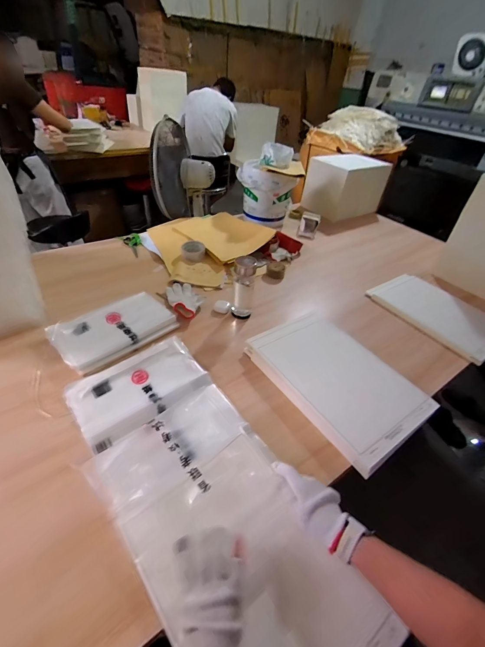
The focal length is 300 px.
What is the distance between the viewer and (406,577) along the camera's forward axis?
407 mm

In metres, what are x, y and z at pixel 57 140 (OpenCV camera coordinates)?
(-1.313, -1.301, 2.137)

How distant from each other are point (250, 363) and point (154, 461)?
0.352 metres

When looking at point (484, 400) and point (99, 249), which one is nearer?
point (99, 249)

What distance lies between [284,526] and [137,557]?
0.239 meters

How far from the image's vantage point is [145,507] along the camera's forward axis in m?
0.493

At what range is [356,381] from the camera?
30.07 inches

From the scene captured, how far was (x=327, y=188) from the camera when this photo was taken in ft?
5.193

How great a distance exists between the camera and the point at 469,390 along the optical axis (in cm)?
167.0

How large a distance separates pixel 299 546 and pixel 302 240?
120.6 centimetres

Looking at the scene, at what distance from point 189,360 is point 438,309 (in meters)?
0.877

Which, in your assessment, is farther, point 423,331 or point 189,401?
point 423,331

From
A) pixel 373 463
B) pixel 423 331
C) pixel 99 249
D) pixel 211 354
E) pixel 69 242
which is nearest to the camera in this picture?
pixel 373 463

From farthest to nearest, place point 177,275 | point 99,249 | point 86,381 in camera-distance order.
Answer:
point 99,249
point 177,275
point 86,381

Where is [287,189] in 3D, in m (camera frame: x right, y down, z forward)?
(0.201, -0.601, 1.351)

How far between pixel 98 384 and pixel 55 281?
564 millimetres

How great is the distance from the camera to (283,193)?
4.496 ft

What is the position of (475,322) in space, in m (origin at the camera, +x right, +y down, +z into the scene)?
(0.774, -0.004, 1.001)

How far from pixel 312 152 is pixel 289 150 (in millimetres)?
1010

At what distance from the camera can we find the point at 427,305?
1.076 m

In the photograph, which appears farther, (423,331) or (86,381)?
(423,331)

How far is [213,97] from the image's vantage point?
2.062 metres

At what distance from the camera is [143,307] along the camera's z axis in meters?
0.902
